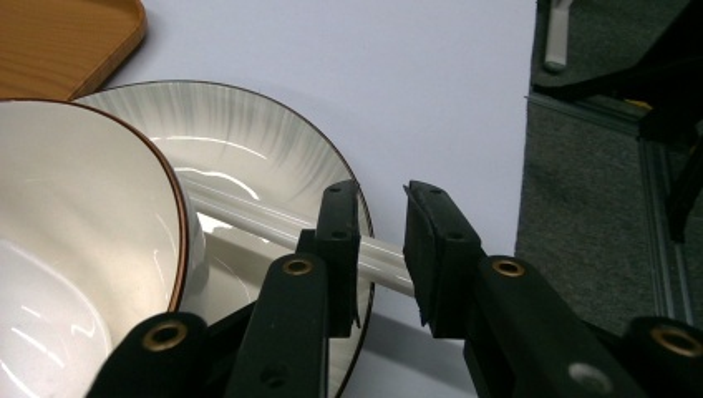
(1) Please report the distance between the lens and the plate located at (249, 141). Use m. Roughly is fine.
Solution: 0.18 meters
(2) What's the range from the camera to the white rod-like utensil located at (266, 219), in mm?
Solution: 141 millimeters
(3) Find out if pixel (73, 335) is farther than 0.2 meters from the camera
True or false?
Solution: false
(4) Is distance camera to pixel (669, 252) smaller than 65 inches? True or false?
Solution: true
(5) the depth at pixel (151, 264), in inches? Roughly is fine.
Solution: 5 inches
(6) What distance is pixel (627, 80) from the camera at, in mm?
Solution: 1037 millimeters
